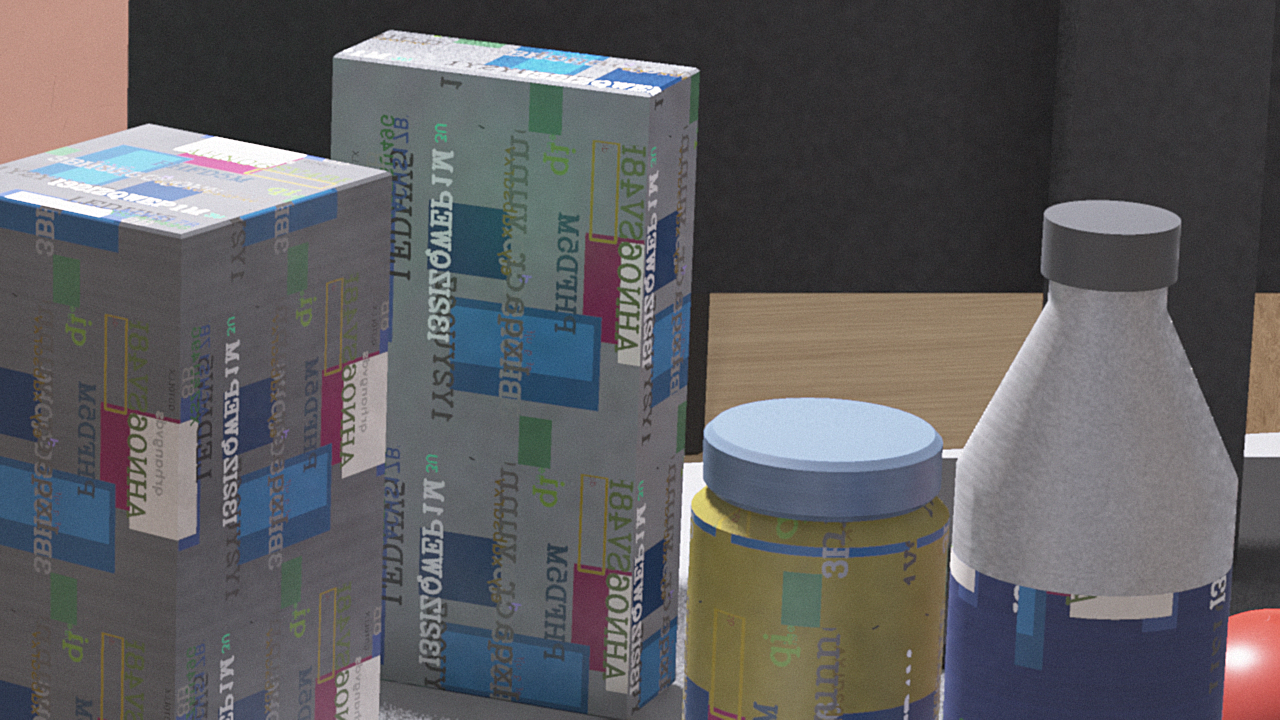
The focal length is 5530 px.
[request] How far does the camera sit from the box at 530,363 (cm)? Roughly is fine. Say it as you would aloud.
[reply] one hundred forty-four centimetres
[request] Depth reading at the point at 1186,416 (cm)? Roughly is fine. Say it as you would aloud.
[reply] one hundred twenty-one centimetres
[request] I want to know how far the jar at 816,565 is from the camera. (Unit: cm) Roughly is fine. Say it as you would aloud.
[reply] one hundred thirty-one centimetres
[request] The box at 530,363 is how far from the point at 141,596 (cm)? Roughly is fine. Say it as you would aloud.
[reply] twenty-seven centimetres
[request] what is distance of the point at 877,695 to the camera
(Unit: cm) Roughly is fine. Say it as you would aloud.
[reply] one hundred thirty-two centimetres
[request] If I'm looking through this camera, how far away is the bottle at 1094,500 (cm)? Roughly is fine. Say it as you would aloud.
[reply] one hundred twenty centimetres
[request] Given the point at 1260,407 and the point at 779,675, return the one farther from the camera.
[reply] the point at 1260,407
